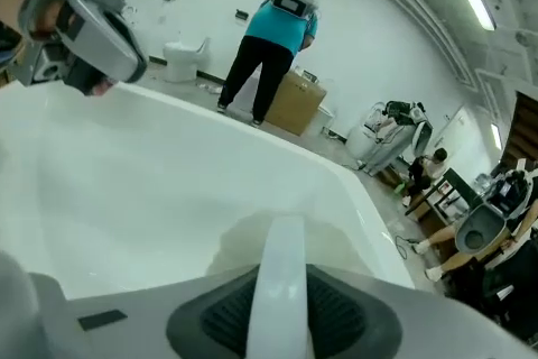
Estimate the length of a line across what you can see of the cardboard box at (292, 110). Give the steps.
Actual span ≈ 61.9 cm
Opposite edges: (283, 129), (308, 79)
Span in the image = √((308 - 283)² + (129 - 79)²) = 56 px
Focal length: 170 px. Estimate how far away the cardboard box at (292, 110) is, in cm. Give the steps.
Distance = focal length · actual span / span in the image = 170 · 61.9 / 56 = 187.9 cm
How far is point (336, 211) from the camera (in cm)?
27.8
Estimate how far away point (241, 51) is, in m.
1.143
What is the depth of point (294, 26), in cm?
98.3
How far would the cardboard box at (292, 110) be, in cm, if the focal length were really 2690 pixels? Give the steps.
Distance = focal length · actual span / span in the image = 2690 · 61.9 / 56 = 2973.4 cm
